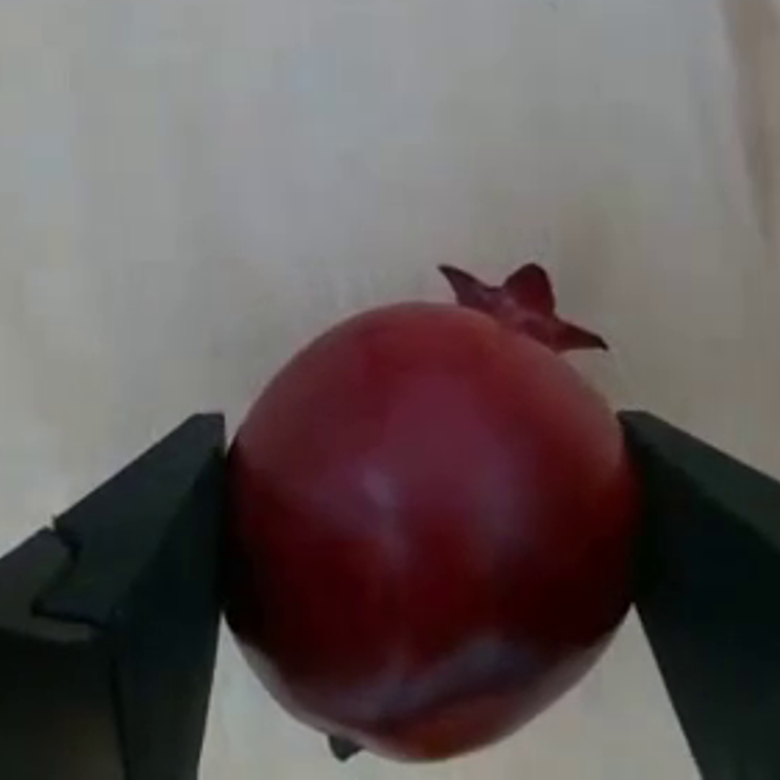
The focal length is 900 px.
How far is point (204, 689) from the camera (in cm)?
8.7
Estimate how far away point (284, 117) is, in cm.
13.3
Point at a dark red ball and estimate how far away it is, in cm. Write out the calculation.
Pixel: (426, 531)
Edges: (229, 512), (637, 512)
Apparent span = 637 - 229 = 408 px
Real span ≈ 4.2 cm
Distance from the camera = focal length * real span / apparent span = 900 * 4.2 / 408 = 9.3 cm
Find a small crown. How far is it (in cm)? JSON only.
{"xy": [526, 301], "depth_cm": 12.5}
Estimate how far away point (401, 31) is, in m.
0.13
